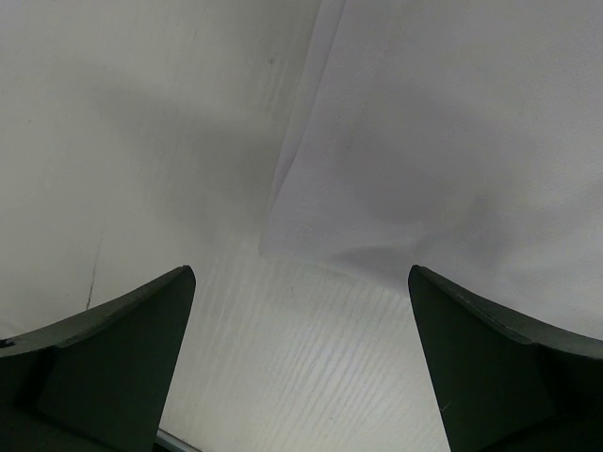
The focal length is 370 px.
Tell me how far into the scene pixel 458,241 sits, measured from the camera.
Estimated at 15.0 centimetres.

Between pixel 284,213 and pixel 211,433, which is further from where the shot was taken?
I think pixel 211,433.

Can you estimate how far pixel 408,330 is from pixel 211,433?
Just about 14.3 centimetres.

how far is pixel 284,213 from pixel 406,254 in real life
My estimate is 5.6 centimetres.

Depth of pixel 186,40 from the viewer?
Pixel 186,40 sits about 15.1 centimetres away.

